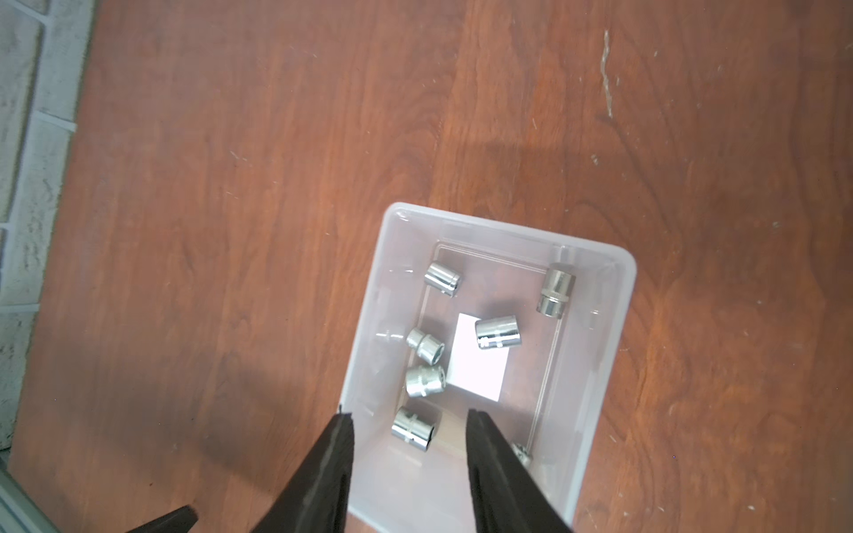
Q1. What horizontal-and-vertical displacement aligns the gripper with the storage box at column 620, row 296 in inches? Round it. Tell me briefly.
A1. Slide 3 inches right and 1 inch up.

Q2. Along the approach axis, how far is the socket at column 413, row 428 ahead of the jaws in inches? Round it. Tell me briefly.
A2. Around 3 inches to go.

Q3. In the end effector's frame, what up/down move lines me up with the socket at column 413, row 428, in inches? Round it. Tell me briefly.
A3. It's 4 inches down in the gripper's frame.

